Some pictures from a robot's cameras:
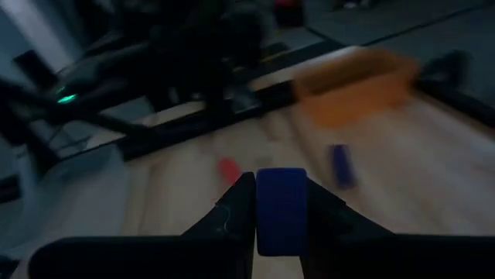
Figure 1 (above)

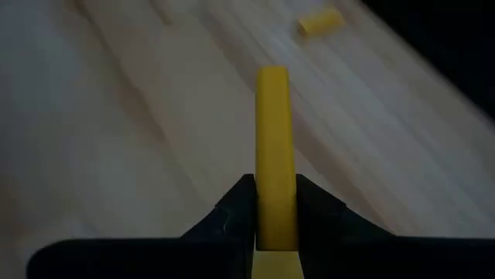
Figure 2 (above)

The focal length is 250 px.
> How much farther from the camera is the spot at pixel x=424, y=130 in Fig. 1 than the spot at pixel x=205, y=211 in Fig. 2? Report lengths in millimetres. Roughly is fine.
150
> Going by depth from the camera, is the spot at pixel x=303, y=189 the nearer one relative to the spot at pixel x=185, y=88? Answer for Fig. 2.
yes
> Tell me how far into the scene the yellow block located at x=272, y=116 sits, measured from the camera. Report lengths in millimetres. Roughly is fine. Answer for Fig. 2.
96
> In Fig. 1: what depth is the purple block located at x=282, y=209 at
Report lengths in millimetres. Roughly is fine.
75
